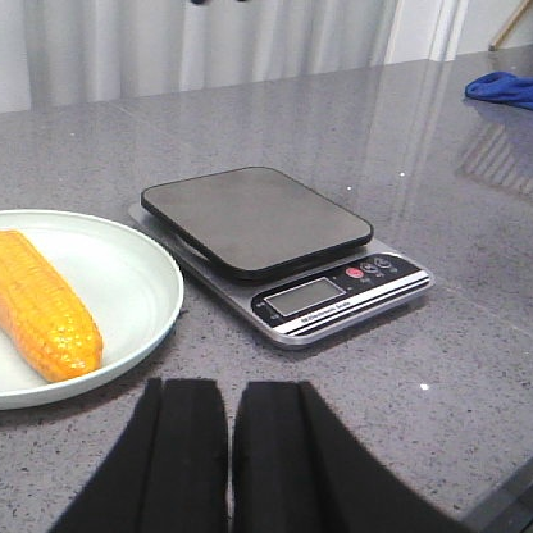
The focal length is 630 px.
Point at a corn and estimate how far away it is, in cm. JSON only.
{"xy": [14, 282], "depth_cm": 36.0}
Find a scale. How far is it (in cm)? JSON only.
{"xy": [292, 262], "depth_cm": 42.3}
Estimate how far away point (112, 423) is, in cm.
32.4
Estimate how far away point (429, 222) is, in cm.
55.4
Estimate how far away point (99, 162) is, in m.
0.622
